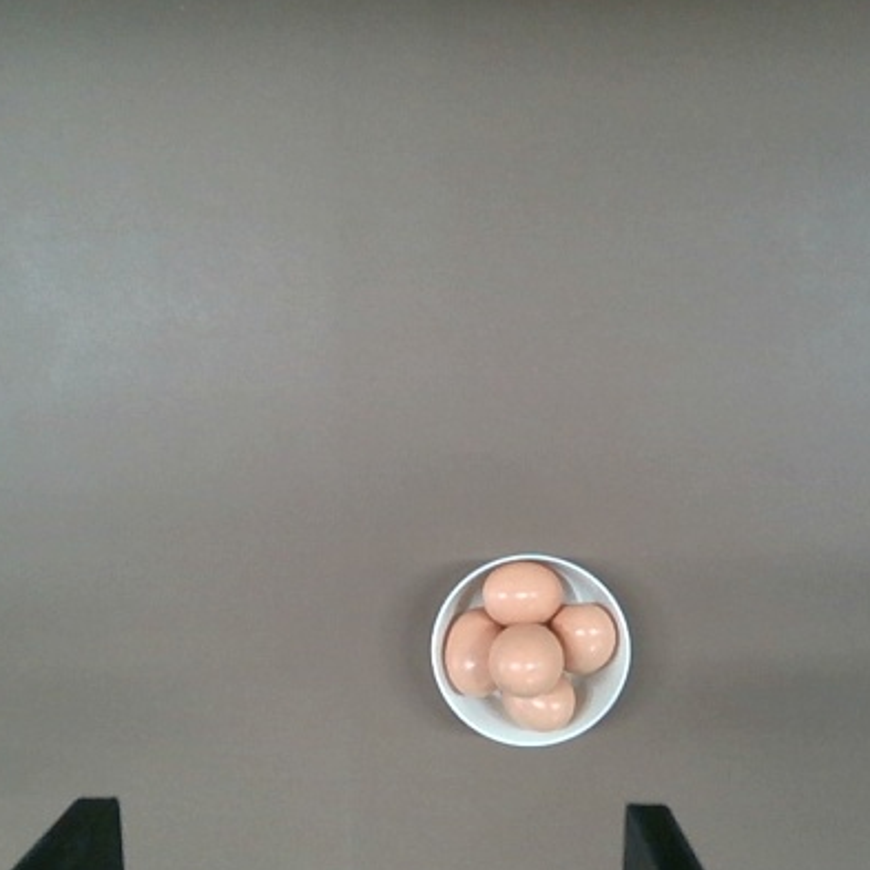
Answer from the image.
- hand lateral shift for the orange-brown egg at (472, 629): right 4 centimetres
- depth reading for the orange-brown egg at (472, 629): 53 centimetres
